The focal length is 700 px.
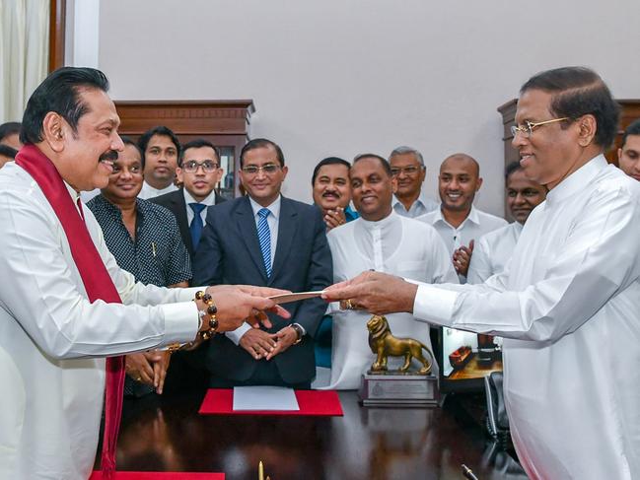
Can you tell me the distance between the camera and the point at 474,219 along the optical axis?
4.67 meters

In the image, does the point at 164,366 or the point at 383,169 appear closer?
the point at 164,366

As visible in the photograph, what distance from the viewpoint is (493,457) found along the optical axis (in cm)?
210

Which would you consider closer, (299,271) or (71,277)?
(71,277)

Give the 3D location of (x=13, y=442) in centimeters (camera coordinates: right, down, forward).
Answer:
(-69, 45, 158)

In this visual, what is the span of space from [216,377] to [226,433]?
0.94 meters

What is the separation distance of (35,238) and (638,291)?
4.94 ft

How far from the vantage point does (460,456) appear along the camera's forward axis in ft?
6.89

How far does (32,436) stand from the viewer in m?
1.60

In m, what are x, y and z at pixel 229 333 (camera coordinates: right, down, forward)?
(-0.40, 0.42, 3.14)

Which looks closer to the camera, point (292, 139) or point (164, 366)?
point (164, 366)

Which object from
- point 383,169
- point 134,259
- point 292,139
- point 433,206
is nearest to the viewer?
point 134,259

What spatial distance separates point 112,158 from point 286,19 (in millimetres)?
5214

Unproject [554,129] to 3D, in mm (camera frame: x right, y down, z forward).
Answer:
(662, -312, 1990)

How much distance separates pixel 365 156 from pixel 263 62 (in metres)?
3.22

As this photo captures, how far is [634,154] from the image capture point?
3.56 m

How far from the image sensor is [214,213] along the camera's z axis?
3466 mm

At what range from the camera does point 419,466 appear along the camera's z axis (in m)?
2.01

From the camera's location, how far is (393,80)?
6.79m

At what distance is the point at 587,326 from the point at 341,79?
5.32 m

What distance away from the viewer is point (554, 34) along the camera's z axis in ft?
22.0

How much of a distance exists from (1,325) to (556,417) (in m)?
1.37

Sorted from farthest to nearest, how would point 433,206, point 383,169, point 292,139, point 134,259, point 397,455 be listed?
point 292,139 → point 433,206 → point 383,169 → point 134,259 → point 397,455
